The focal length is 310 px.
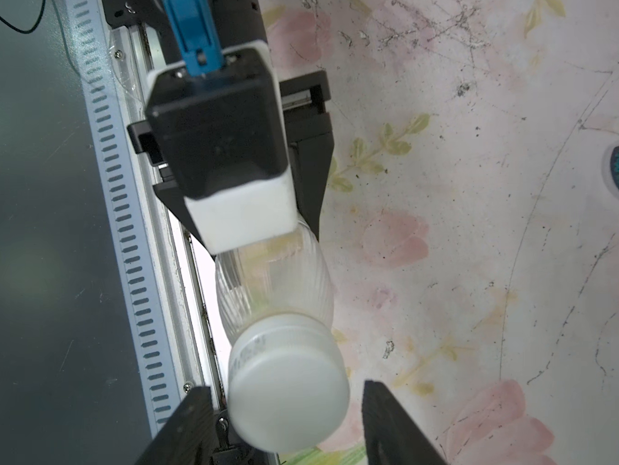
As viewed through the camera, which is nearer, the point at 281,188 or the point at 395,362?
the point at 281,188

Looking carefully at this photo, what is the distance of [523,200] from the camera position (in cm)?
31.7

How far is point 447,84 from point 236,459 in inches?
16.04

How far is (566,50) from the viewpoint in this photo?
31.6cm

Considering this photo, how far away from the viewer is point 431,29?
0.321 meters

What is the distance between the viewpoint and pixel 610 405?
0.313m

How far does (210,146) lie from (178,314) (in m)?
0.302

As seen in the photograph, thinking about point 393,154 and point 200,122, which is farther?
point 393,154

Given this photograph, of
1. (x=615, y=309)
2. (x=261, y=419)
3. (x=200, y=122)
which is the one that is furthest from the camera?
(x=615, y=309)

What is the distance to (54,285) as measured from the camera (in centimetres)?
33.3

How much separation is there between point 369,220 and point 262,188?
25.1 cm

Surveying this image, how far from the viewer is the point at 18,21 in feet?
1.111

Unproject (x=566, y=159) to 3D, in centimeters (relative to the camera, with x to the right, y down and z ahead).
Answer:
(24.5, -6.6, 31.6)

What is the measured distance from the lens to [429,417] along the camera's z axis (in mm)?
320

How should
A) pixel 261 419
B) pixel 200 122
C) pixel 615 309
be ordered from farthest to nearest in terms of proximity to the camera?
pixel 615 309
pixel 261 419
pixel 200 122

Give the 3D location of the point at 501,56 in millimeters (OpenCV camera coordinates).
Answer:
(189, -164, 319)

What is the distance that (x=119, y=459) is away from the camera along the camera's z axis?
1.079 ft

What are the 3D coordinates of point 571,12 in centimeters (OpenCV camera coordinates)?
(25.3, -20.0, 31.6)

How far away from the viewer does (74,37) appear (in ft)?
1.102

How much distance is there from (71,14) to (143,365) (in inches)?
15.37

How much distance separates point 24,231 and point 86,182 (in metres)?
0.094

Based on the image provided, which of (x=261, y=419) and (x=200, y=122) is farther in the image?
(x=261, y=419)

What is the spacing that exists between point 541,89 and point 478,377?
26.9 centimetres
